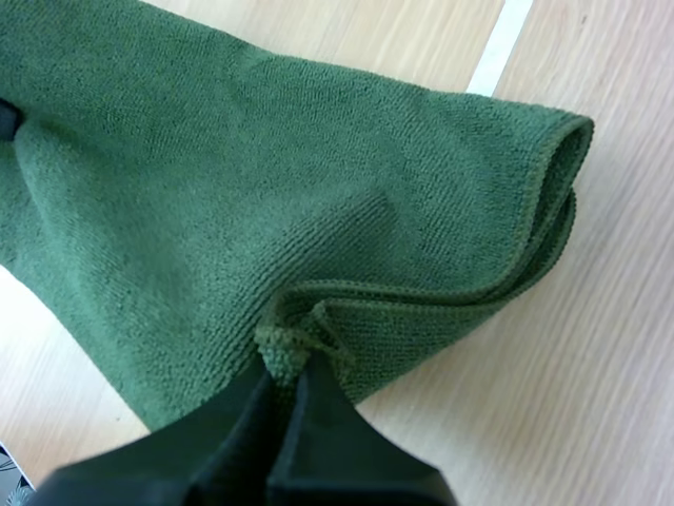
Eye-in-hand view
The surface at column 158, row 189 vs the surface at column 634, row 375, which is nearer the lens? The surface at column 634, row 375.
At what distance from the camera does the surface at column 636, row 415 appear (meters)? 0.139 m.
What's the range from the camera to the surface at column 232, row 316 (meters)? 0.134 m.
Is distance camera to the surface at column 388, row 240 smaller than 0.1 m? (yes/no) No.
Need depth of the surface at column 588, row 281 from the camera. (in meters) 0.153 m.
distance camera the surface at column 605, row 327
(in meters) 0.148 m.
